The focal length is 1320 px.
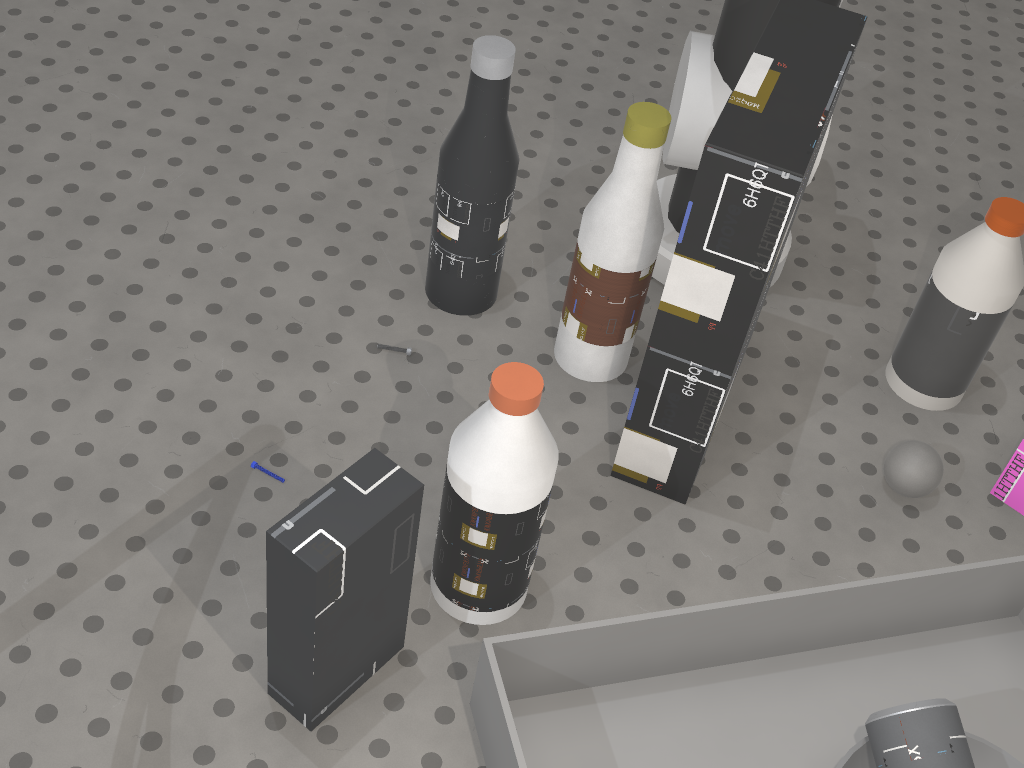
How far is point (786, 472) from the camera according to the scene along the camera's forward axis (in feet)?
3.257

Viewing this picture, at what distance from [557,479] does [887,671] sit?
26.2 centimetres

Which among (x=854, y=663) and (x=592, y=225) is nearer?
(x=854, y=663)

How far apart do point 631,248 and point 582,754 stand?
0.350 m

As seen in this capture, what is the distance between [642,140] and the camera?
2.903 ft

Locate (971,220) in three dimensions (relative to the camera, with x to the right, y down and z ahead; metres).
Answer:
(0.435, -0.155, 1.245)

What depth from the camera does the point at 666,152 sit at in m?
1.057

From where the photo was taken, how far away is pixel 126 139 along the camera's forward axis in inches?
45.89

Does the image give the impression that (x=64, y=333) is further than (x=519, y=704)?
Yes

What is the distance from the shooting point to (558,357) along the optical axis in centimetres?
103.8

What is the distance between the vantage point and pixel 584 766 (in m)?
0.801

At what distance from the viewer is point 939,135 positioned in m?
1.338

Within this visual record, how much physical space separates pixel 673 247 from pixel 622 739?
0.447 m

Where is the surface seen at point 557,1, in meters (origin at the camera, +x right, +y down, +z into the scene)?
(0.049, -0.414, 1.424)

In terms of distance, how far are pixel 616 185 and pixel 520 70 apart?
44.5 centimetres

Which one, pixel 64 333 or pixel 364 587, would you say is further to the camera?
pixel 64 333

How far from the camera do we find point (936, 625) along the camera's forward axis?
0.901 m
